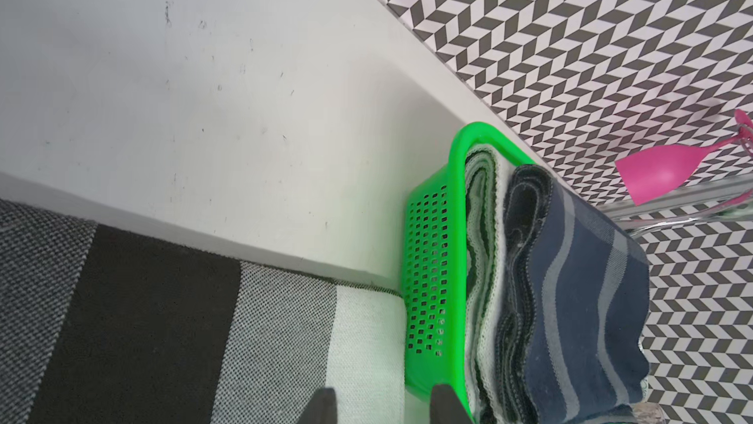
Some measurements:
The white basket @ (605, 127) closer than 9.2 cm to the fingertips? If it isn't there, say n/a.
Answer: n/a
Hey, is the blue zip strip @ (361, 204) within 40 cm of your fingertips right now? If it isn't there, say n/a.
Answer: n/a
